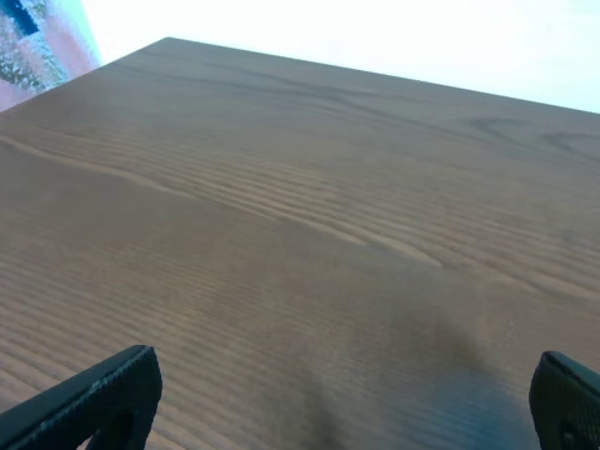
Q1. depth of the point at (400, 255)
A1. 316 mm

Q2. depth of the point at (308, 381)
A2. 243 mm

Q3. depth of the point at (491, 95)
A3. 534 mm

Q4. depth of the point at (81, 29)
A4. 803 mm

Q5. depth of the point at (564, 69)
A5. 492 mm

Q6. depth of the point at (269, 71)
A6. 598 mm

